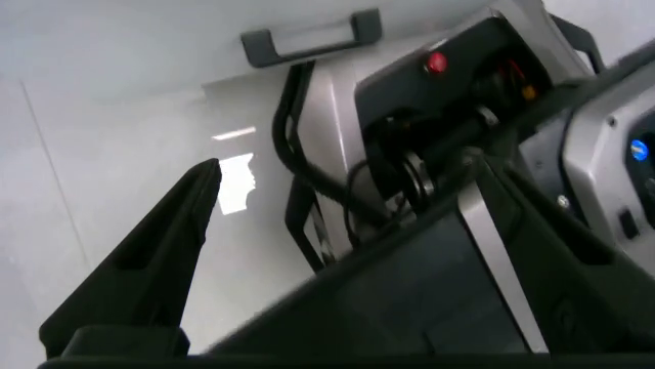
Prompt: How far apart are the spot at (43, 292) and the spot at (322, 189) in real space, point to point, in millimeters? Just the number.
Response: 557

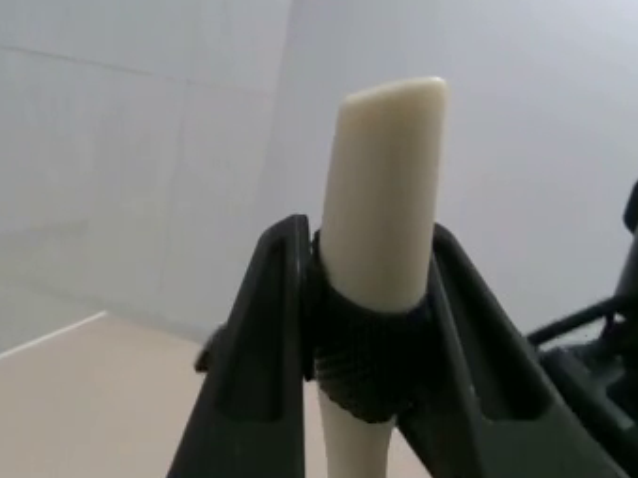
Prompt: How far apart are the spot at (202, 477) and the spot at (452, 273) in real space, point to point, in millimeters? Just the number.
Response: 48

